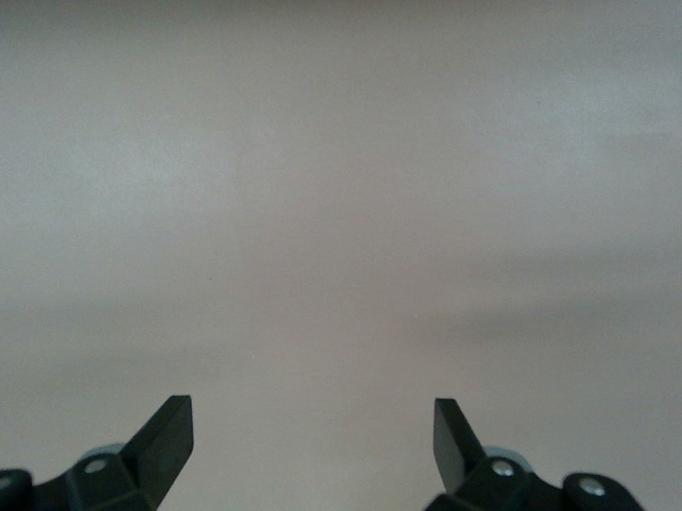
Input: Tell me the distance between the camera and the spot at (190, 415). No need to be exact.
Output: 0.15 metres.
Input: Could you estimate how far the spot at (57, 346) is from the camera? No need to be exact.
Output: 0.55 metres.
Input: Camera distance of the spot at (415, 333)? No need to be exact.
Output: 0.53 metres.
